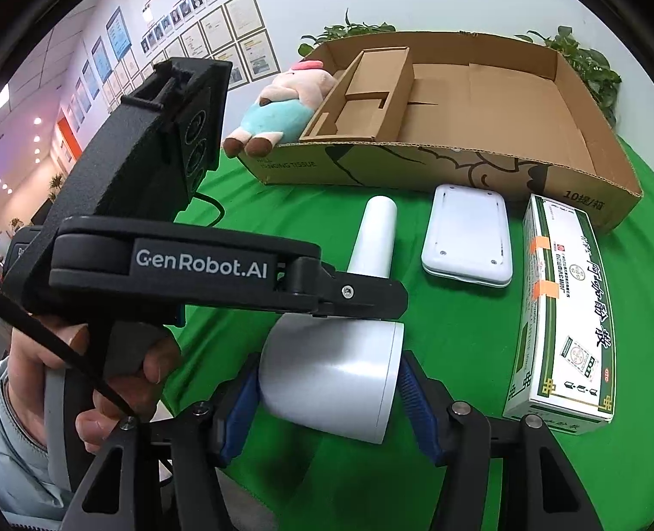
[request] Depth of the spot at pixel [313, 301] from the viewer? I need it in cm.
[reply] approx. 7.9 cm
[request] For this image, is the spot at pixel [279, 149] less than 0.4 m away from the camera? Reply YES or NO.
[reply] YES
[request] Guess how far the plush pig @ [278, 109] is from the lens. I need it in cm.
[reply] approx. 28.0 cm
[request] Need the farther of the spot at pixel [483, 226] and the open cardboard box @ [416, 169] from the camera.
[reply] the open cardboard box @ [416, 169]
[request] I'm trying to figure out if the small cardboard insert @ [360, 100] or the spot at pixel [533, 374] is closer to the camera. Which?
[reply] the spot at pixel [533, 374]
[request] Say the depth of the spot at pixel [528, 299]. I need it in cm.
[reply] approx. 13.9 cm
